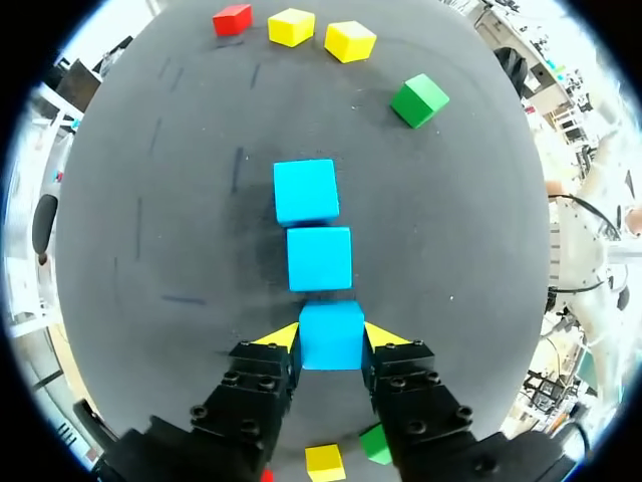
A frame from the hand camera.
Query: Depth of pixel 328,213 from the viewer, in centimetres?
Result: 10.0 centimetres
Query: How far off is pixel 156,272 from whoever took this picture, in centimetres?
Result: 11.1 centimetres
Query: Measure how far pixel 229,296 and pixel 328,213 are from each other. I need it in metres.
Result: 0.081 metres
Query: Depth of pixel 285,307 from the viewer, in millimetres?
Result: 125 millimetres
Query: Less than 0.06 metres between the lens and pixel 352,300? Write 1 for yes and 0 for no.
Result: 0
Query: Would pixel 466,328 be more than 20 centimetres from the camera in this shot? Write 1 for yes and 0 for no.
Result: 0
